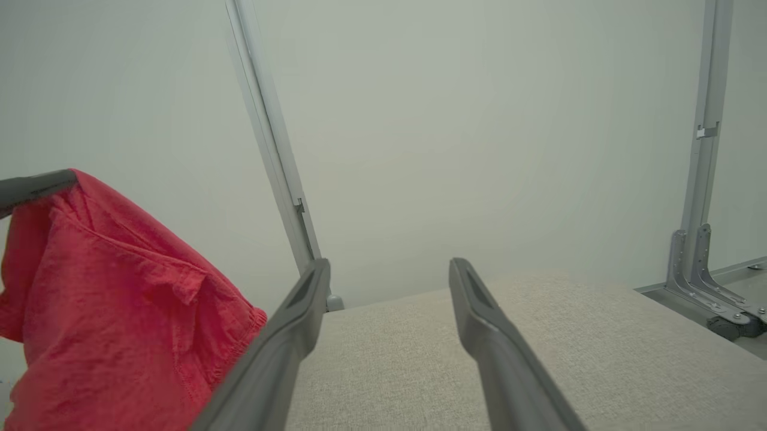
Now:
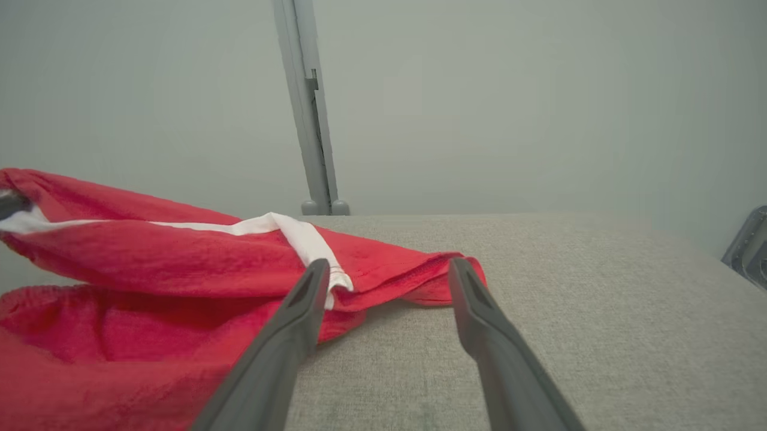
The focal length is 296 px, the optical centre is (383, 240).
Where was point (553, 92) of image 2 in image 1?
[484, 182]
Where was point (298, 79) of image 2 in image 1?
[287, 204]
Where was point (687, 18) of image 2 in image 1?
[564, 115]
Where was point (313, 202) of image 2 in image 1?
hidden
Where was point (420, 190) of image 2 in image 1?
[401, 273]
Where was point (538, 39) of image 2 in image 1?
[462, 150]
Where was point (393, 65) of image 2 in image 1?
[360, 185]
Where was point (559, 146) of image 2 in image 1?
[502, 218]
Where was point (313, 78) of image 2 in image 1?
[299, 204]
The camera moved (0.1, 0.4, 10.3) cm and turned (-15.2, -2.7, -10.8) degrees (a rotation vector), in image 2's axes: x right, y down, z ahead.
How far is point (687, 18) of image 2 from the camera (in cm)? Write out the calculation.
In image 1: (564, 115)
Lens distortion: too large to triangulate
Depth ~ 43.6 cm
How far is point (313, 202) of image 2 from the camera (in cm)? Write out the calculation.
In image 1: hidden, so can't triangulate
Depth ~ 67.7 cm
